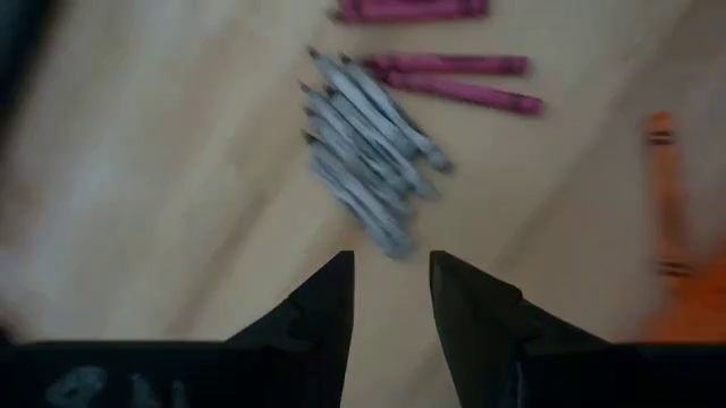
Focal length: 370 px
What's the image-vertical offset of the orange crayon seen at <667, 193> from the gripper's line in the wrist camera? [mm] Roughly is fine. up by 2
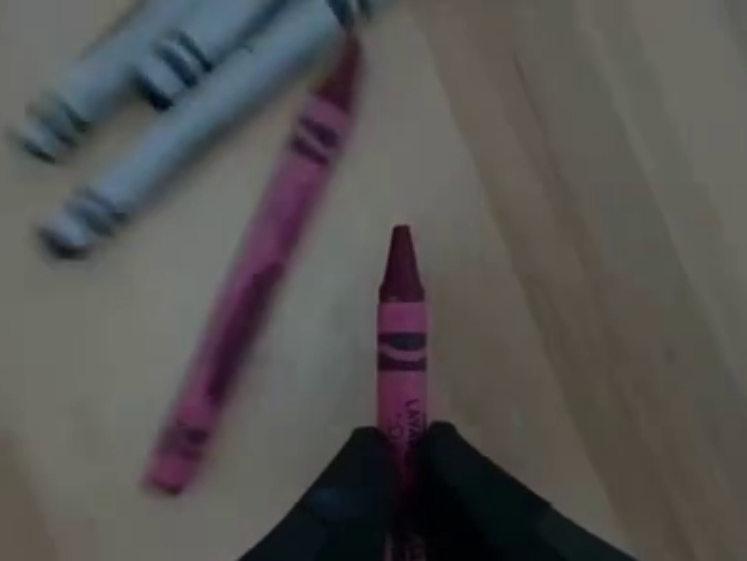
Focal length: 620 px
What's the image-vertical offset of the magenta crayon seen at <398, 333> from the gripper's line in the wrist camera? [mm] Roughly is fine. up by 23
